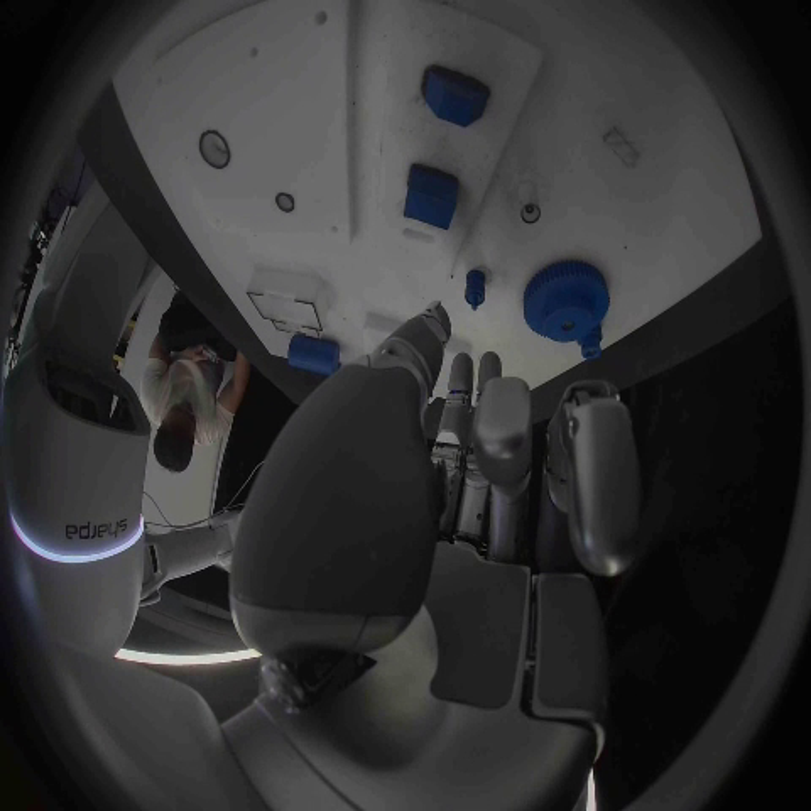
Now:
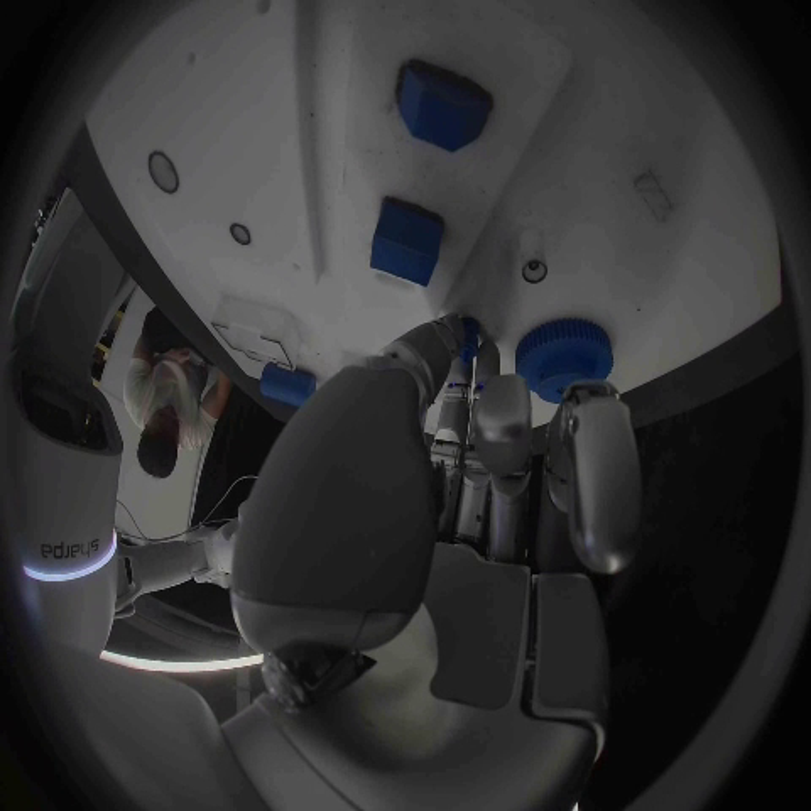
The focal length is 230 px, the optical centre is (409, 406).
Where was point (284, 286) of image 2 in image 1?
[318, 251]
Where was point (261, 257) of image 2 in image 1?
[301, 223]
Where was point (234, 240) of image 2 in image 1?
[277, 208]
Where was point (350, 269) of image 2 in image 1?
[382, 226]
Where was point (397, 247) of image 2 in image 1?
[423, 203]
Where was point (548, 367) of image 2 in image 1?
[551, 303]
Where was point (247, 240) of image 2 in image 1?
[290, 208]
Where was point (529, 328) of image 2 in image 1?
[532, 272]
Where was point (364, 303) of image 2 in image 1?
[392, 257]
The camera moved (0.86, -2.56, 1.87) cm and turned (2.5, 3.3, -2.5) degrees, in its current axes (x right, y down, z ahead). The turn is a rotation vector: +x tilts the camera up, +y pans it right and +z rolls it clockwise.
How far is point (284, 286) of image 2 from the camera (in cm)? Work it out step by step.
Same point in image 1: (318, 251)
Lens distortion: too large to triangulate
Depth ≈ 12.4 cm
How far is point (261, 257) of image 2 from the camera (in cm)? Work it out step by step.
Same point in image 1: (301, 223)
Lens distortion: too large to triangulate
Depth ≈ 9.4 cm
